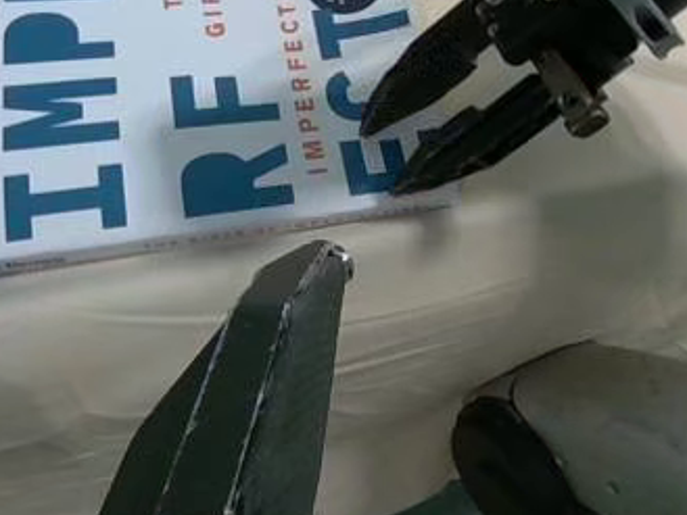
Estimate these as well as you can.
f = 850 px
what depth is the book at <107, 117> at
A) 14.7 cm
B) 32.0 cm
B) 32.0 cm
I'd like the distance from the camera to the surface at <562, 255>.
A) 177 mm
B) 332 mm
B) 332 mm
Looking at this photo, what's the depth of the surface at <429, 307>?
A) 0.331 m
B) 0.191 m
A) 0.331 m
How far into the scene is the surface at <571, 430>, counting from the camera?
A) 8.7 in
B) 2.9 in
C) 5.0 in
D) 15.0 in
D) 15.0 in
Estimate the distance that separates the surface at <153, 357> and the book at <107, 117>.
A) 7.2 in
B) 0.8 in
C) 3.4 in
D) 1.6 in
C) 3.4 in
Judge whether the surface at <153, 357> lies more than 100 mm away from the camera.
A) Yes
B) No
A) Yes
